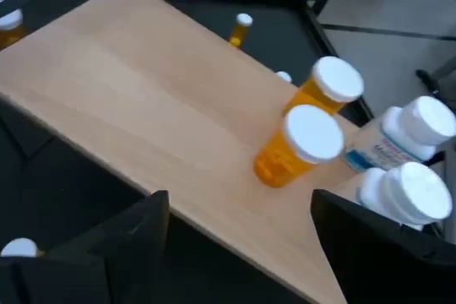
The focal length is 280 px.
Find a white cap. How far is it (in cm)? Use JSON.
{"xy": [312, 130], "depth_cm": 19.2}
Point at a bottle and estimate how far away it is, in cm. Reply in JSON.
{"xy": [400, 138], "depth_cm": 22.7}
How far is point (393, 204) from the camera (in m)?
0.171
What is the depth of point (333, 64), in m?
0.238
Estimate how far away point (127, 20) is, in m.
0.281
